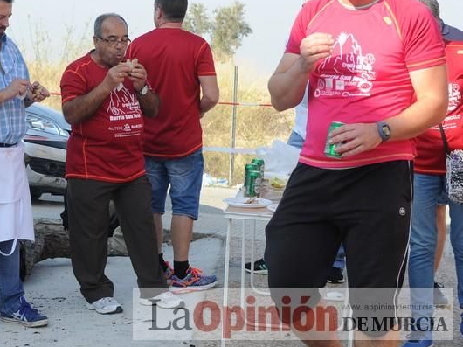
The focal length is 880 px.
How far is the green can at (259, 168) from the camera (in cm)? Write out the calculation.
Edge pixels: (261, 158), (260, 179)
Actual span ~ 12.7 cm
Apparent span = sqrt((261 - 260)**2 + (179 - 158)**2) = 21 px
Distance from the camera = focal length * actual span / apparent span = 880 * 12.7 / 21 = 532.2 cm
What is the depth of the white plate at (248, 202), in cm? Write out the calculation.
Edge pixels: (224, 201), (270, 204)
Actual span ~ 25.1 cm
Apparent span = sqrt((270 - 224)**2 + (204 - 201)**2) = 46 px
Distance from the camera = focal length * actual span / apparent span = 880 * 25.1 / 46 = 480.2 cm
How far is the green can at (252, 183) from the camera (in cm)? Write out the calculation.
Edge pixels: (255, 170), (251, 196)
Actual span ~ 16.0 cm
Apparent span = sqrt((255 - 251)**2 + (196 - 170)**2) = 26 px
Distance from the camera = focal length * actual span / apparent span = 880 * 16.0 / 26 = 541.5 cm
